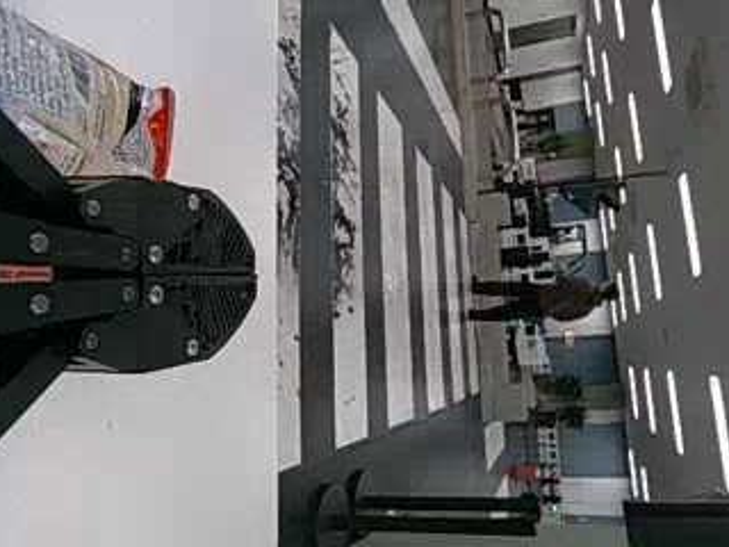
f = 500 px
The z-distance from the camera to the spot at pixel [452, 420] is 4.57 m.
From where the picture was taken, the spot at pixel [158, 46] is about 0.44 m away.
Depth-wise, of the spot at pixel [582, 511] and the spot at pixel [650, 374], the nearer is the spot at pixel [650, 374].
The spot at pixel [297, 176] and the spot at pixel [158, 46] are 1.82 m apart.
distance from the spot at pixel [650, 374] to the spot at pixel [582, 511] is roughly 5.25 m
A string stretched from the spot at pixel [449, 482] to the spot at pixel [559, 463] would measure 9.99 m.
